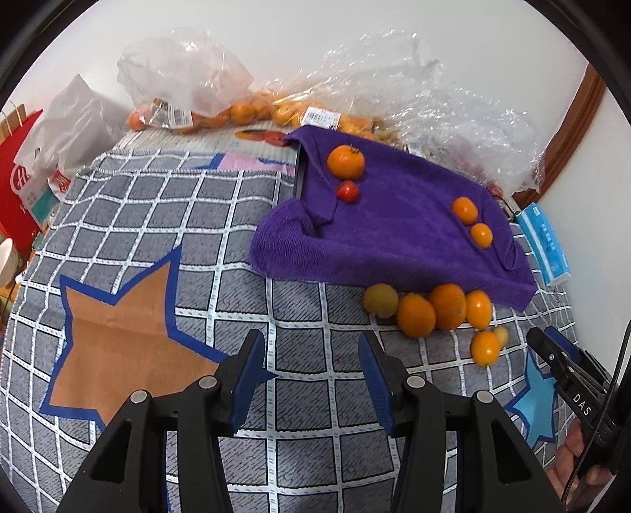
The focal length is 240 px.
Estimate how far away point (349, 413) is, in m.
0.140
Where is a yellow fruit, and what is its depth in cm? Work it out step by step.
Position in the image: (379, 298)
Opposite edges: (380, 283), (380, 317)
Apparent span = 317 - 283 = 34 px
True span ≈ 2.6 cm
Depth = focal length · true span / apparent span = 240 · 2.6 / 34 = 18.4 cm
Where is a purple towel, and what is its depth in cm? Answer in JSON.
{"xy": [402, 236], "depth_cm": 24.1}
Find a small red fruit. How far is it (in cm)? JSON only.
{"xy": [347, 191], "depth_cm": 23.4}
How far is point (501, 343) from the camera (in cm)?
18.5
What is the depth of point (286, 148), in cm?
29.2
